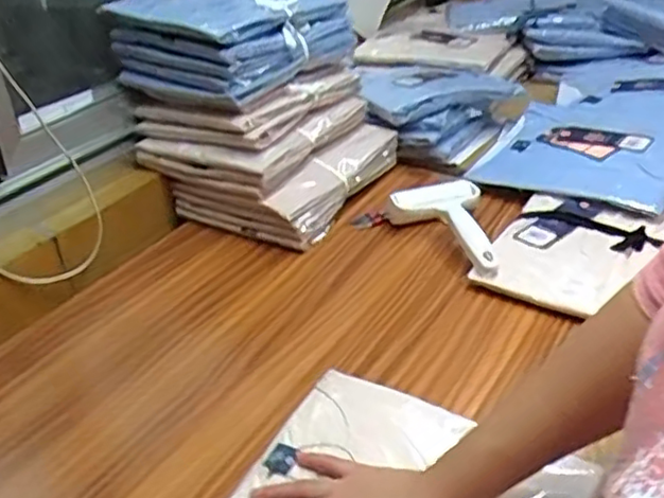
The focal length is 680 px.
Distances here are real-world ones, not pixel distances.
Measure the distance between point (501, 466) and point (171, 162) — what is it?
0.611 meters

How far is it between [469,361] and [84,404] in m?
0.380

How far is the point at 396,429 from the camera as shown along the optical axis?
60.2 centimetres

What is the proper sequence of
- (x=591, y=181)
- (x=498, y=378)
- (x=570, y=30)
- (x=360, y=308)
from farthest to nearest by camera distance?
(x=570, y=30), (x=591, y=181), (x=360, y=308), (x=498, y=378)

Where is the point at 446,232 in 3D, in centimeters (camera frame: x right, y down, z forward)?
(14.9, -2.1, 89.2)

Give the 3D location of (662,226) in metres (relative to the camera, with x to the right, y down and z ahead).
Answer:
(0.392, -0.027, 0.810)

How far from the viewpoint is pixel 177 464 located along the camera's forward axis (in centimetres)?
59.6

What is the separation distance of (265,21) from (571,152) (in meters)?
0.453

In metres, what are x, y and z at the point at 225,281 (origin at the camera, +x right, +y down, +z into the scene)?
(-0.129, 0.039, 0.826)

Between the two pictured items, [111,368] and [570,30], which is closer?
[111,368]

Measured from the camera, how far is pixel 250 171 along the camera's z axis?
843 mm

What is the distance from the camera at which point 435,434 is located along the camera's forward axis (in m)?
0.604

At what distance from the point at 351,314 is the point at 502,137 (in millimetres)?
452

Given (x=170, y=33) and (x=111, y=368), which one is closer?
(x=111, y=368)

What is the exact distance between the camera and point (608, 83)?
118.5 centimetres

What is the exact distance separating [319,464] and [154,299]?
13.46 inches

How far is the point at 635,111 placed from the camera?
1.059 metres

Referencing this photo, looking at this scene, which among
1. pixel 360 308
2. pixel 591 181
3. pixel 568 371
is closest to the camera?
pixel 568 371

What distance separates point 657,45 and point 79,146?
40.07 inches

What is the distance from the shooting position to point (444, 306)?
2.507ft

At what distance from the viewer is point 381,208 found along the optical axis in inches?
36.99

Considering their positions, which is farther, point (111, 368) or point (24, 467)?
point (111, 368)

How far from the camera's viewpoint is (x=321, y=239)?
2.905 feet
